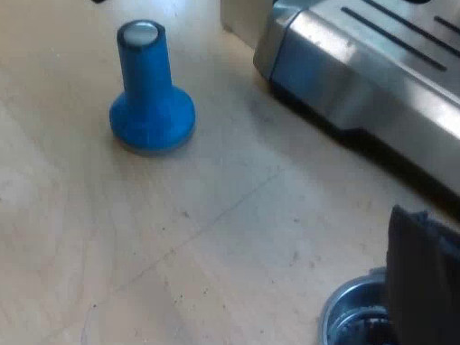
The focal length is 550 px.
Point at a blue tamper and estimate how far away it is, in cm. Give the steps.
Pixel: (151, 96)
Edge pixels: (152, 21), (152, 153)
Apparent span = 153 - 21 = 132 px
Real span ~ 7.5 cm
Depth = focal length * real span / apparent span = 550 * 7.5 / 132 = 31.2 cm
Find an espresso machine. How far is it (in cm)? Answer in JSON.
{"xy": [370, 59], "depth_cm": 28.0}
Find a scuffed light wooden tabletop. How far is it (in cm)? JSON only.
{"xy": [18, 158], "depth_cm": 32.3}
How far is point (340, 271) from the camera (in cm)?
26.4
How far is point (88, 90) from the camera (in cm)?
35.9
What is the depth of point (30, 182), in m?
0.311
